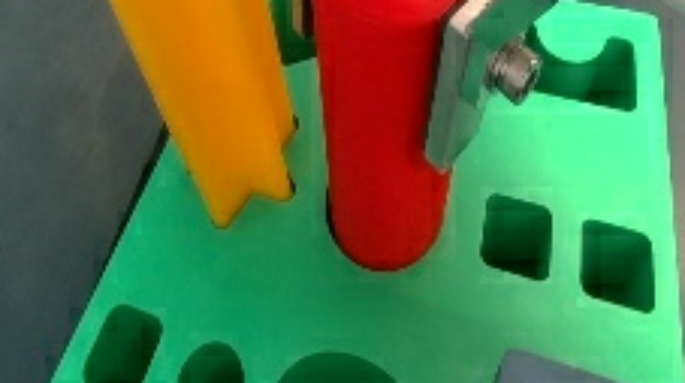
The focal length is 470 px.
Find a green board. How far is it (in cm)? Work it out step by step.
Location: (559, 239)
Edges: (91, 306), (675, 263)
Size in pixels = √((675 − 91)² + (306 − 263)²) = 586 px
Real size ≈ 23.9 cm
Depth = focal length × real size ÷ size in pixels = 470 × 23.9 ÷ 586 = 19.2 cm
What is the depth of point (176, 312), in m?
0.195
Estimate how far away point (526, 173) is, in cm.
20.9
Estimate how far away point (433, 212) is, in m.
0.171
